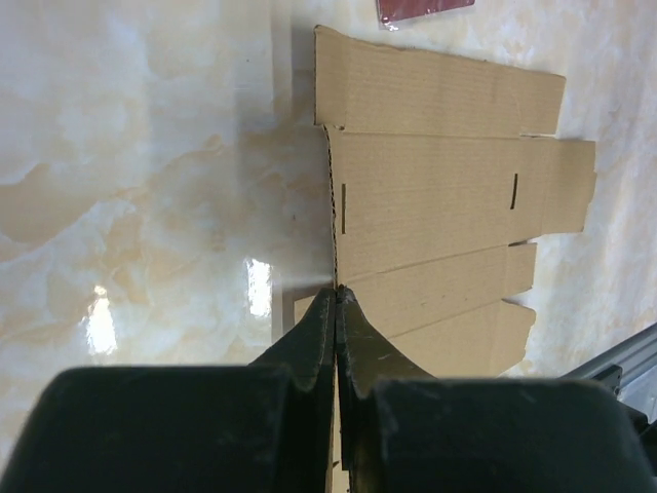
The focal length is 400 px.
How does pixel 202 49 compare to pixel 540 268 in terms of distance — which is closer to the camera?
pixel 202 49

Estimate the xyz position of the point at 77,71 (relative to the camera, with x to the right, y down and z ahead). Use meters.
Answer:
(-0.101, -0.069, 0.156)

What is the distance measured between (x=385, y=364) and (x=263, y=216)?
149 millimetres

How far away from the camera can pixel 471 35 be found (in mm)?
268

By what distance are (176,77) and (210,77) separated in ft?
0.051

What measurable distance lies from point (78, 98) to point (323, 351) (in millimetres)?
147

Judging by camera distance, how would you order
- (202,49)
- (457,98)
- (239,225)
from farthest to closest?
(457,98) > (239,225) > (202,49)

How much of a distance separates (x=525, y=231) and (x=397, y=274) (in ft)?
0.495

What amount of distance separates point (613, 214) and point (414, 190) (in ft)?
1.067

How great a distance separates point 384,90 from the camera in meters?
0.236

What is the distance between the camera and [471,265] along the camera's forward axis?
1.050ft

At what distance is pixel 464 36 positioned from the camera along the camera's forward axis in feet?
0.869

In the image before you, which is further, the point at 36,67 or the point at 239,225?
the point at 239,225

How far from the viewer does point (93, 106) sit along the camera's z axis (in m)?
0.162

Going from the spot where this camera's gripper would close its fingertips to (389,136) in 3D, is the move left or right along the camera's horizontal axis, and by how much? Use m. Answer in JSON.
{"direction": "right", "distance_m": 0.033}

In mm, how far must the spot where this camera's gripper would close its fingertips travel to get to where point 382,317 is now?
135

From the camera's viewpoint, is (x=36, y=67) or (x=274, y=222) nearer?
(x=36, y=67)

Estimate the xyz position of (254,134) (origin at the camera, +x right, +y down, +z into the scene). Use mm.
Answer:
(-40, -57, 202)

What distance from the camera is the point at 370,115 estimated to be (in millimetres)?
235

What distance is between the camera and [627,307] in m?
0.547

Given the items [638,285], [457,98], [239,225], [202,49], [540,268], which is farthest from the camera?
[638,285]

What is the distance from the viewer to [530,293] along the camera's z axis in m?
0.392

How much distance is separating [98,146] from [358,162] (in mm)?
135

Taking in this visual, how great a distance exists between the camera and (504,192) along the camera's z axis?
32.3 cm

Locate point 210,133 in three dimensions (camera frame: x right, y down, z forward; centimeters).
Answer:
(-5.8, -5.4, 19.0)

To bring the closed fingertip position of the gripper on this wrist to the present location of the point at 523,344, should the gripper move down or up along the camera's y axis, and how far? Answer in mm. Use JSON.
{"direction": "down", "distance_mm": 78}

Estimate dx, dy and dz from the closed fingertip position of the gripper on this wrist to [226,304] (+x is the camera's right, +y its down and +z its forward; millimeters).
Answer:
(-59, 12, 66)
